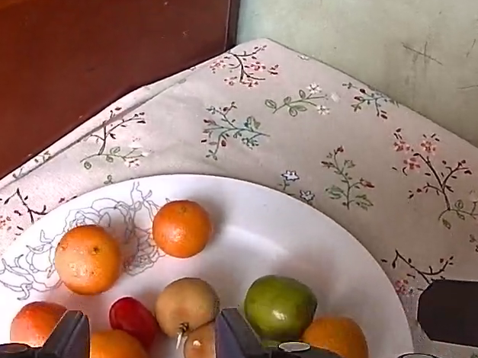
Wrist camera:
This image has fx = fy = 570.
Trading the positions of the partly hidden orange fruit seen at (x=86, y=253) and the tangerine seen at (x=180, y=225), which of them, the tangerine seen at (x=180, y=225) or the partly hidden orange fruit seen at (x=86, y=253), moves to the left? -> The tangerine
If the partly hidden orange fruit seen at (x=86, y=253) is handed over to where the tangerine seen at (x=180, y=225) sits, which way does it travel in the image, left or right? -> Right
